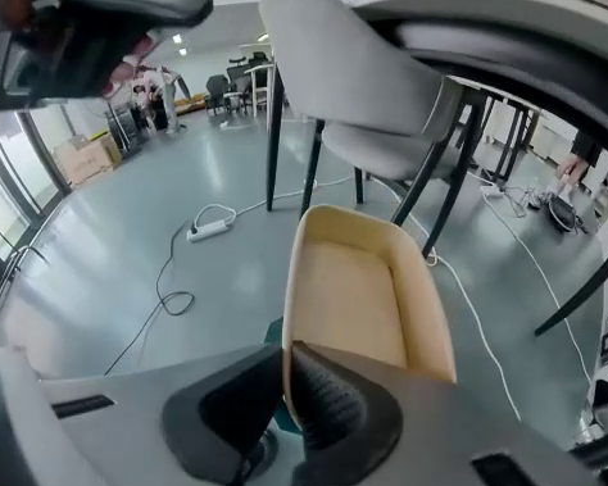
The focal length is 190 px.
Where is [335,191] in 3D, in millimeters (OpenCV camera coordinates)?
(181, -293, 1084)

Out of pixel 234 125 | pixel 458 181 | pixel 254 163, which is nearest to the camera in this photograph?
pixel 458 181

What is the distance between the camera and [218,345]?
1.723 ft

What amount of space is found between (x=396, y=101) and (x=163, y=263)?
97.3 cm

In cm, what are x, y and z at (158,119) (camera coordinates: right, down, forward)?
(-316.0, -277.1, 318.0)

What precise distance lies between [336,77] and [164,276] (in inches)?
34.77

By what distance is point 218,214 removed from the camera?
0.970m

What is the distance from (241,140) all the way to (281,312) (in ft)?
6.397

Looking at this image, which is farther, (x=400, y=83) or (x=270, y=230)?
(x=270, y=230)

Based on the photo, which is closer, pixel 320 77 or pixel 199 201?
pixel 320 77

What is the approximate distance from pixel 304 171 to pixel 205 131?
2.178m

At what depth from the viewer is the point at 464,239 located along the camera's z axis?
808mm

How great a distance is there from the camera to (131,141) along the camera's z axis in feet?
8.014

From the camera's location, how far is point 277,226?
0.896 m

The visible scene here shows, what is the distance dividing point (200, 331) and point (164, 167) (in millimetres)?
1767

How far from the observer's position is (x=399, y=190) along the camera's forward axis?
1.348 ft

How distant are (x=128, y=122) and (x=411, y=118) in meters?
4.211

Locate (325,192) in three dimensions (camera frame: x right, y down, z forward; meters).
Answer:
(0.121, -0.282, 1.071)

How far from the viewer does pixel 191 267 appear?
2.400 feet

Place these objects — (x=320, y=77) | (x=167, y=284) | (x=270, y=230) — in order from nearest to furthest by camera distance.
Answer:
(x=320, y=77) < (x=167, y=284) < (x=270, y=230)

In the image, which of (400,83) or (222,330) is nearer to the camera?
(400,83)

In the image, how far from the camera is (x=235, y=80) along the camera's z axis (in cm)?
275.1

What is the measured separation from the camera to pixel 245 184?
1.195 meters
